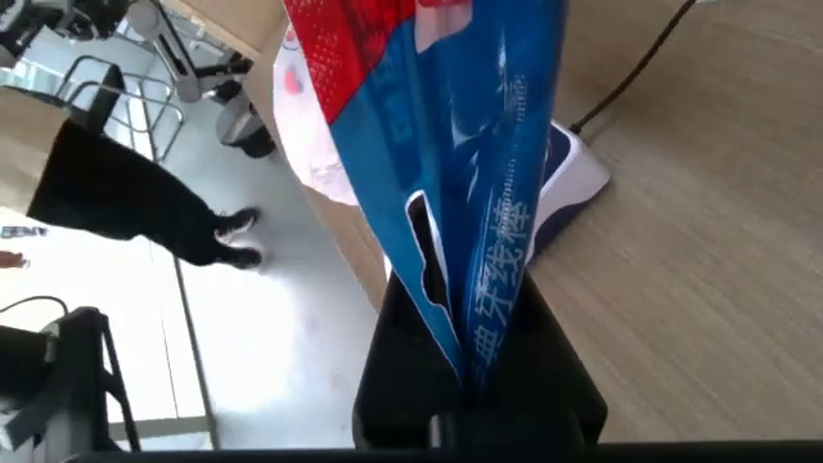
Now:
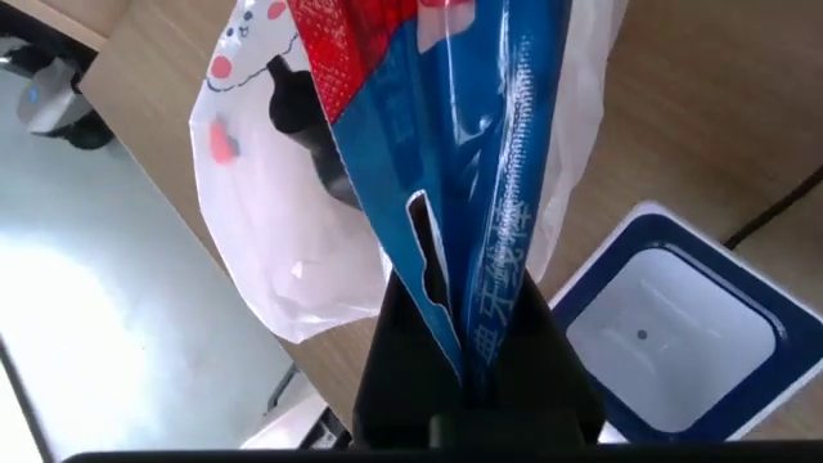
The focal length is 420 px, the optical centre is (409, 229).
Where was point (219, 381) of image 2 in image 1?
[327, 346]
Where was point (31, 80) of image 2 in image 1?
[225, 107]
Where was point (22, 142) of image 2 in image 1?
[216, 155]
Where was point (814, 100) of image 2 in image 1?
[662, 27]
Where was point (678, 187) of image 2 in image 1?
[568, 96]
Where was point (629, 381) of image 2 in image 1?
hidden
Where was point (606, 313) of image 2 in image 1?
hidden
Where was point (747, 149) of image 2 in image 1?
[615, 66]
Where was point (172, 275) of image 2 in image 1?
[303, 258]
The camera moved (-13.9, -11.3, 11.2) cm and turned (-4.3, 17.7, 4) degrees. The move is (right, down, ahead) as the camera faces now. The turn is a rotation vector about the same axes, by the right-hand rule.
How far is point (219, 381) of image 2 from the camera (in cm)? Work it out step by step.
Same point in image 1: (327, 346)
Lens distortion: small
With the camera's turn undone = (327, 346) rotated by (4.3, -17.7, -4) degrees = (191, 334)
Disparity in y = 334 − 381 = -47 px
Pixels from centre = 334 − 229 = 105 px
Depth = (focal length × move down − pixels from centre × move ahead) ÷ disparity = (420 × (-11.3) − 105 × 11.2) ÷ (-47) = (-4746 − 1176) ÷ (-47) = -5922 ÷ (-47) = 126.0 cm
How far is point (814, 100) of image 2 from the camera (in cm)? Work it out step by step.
Same point in image 1: (662, 27)
Lens distortion: small
With the camera's turn undone = (662, 27) rotated by (4.3, -17.7, -4) degrees = (501, 2)
Disparity in x = 501 − 814 = -313 px
Pixels from centre = 501 − 409 = 92 px
Depth = (focal length × move right − pixels from centre × move ahead) ÷ disparity = (420 × (-13.9) − 92 × 11.2) ÷ (-313) = (-5838 − 1030.4) ÷ (-313) = -6868.4 ÷ (-313) = 21.9 cm
